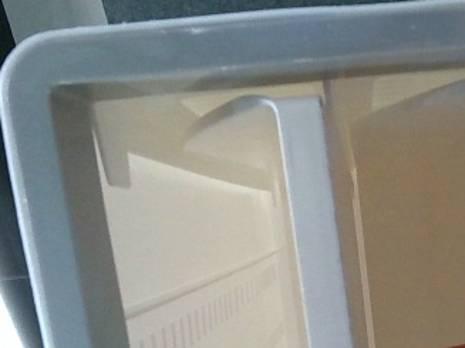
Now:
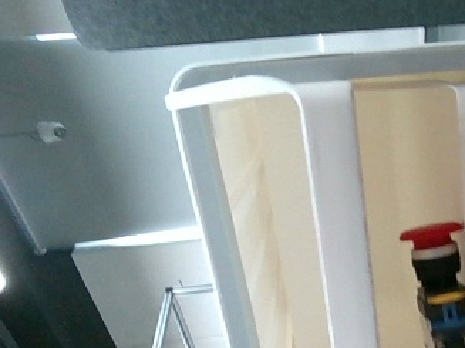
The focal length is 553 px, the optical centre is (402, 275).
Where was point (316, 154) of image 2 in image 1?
moved
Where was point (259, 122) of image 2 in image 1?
[221, 182]
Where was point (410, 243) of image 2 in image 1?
out of view
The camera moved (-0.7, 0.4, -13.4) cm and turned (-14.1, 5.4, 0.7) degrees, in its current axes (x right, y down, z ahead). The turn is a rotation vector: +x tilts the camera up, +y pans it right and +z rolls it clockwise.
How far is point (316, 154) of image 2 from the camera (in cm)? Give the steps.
In image 1: it moved, so can't triangulate
Estimated depth ~ 15.6 cm
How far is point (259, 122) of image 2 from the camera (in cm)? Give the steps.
In image 1: (221, 182)
Lens distortion: small
Corrected for the turn = (221, 182) rotated by (14.1, -5.4, -0.7) degrees = (142, 29)
Parallax in x = 142 - 259 = -117 px
Pixels from centre = 142 - 402 = -260 px
Depth = (focal length * move right - pixels from centre * move ahead) / parallax = (553 * (-0.7) - (-260) * (-13.4)) / (-117) = (-387.1 - 3484) / (-117) = -3871.1 / (-117) = 33.1 cm
